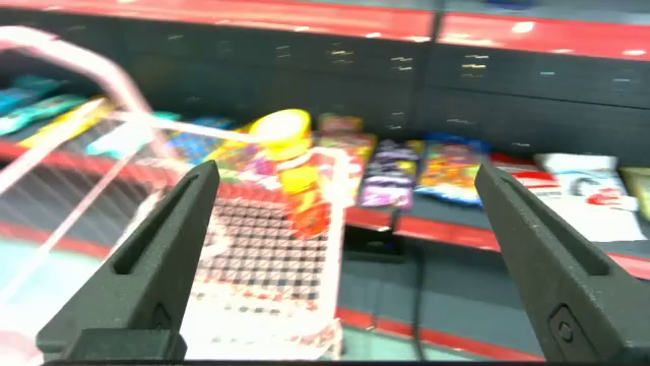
The surface at (x=173, y=98) is how far from the camera? No need to be exact.
The range from the camera to the surface at (x=173, y=98) is 103 cm.

Give me the depth of the can seen at (x=295, y=183). No need to be exact.
The depth of the can seen at (x=295, y=183) is 49 cm.

Which of the surface at (x=33, y=90) and the surface at (x=548, y=102) is at the greater distance from the camera?
Of the surface at (x=33, y=90) and the surface at (x=548, y=102), the more distant from the viewpoint is the surface at (x=33, y=90).

Is it the surface at (x=571, y=94) or the surface at (x=435, y=297) that's closer to the camera?
Comparing how far the surface at (x=571, y=94) and the surface at (x=435, y=297) are from the camera, the nearer is the surface at (x=571, y=94).

What depth would a depth sensor at the camera report for the surface at (x=623, y=160)? No need to be exact.
The camera sees the surface at (x=623, y=160) at a depth of 84 cm.

Under 60 cm from the camera, the surface at (x=18, y=107)?
Nope

Distance, the surface at (x=18, y=107) to the surface at (x=548, y=102)? No need to be exact.
In the real scene, the surface at (x=18, y=107) and the surface at (x=548, y=102) are separated by 155 cm, point to point.

